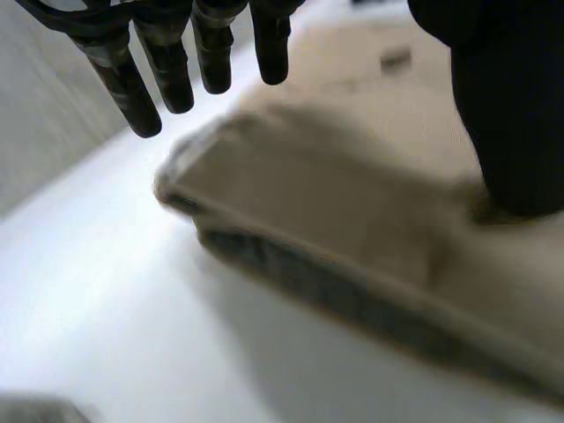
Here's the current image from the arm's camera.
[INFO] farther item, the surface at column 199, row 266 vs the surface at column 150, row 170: the surface at column 150, row 170
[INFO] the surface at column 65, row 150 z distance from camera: 55.3 cm
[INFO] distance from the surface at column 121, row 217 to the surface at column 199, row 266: 12.7 cm
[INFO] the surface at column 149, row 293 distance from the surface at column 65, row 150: 46.1 cm
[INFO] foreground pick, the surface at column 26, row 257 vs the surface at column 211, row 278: the surface at column 211, row 278
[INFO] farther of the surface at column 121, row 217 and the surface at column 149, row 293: the surface at column 121, row 217
